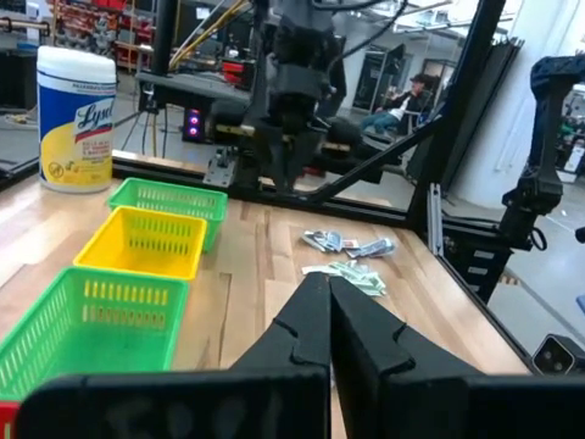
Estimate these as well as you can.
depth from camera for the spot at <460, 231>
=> The depth is 34.5 in.
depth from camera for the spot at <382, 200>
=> The depth is 38.0 in.
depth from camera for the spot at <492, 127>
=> The depth is 147.6 in.
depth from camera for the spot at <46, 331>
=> The depth is 14.0 in.
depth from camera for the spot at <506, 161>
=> The depth is 146.1 in.
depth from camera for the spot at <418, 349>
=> The depth is 2.6 in.
